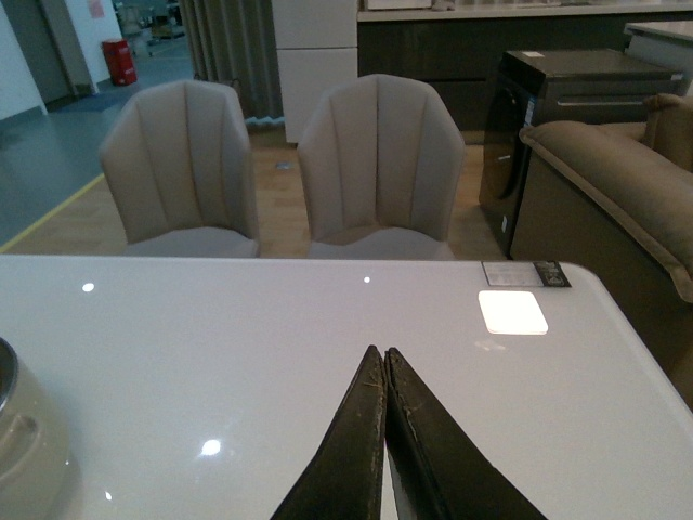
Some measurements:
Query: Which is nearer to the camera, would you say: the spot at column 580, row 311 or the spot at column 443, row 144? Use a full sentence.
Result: Depth-wise, of the spot at column 580, row 311 and the spot at column 443, row 144, the nearer is the spot at column 580, row 311.
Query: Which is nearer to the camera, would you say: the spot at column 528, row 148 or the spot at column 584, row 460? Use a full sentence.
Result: Depth-wise, of the spot at column 528, row 148 and the spot at column 584, row 460, the nearer is the spot at column 584, row 460.
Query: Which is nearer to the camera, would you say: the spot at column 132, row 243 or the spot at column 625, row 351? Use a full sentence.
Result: Depth-wise, of the spot at column 132, row 243 and the spot at column 625, row 351, the nearer is the spot at column 625, row 351.
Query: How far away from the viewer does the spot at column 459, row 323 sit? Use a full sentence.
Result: The camera is separated from the spot at column 459, row 323 by 64.7 cm.
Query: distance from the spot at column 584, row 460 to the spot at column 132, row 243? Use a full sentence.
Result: As the crow flies, the spot at column 584, row 460 to the spot at column 132, row 243 is 123.9 cm.
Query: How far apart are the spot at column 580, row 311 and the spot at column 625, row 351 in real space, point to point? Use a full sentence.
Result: The real-world distance between the spot at column 580, row 311 and the spot at column 625, row 351 is approximately 8.8 cm.
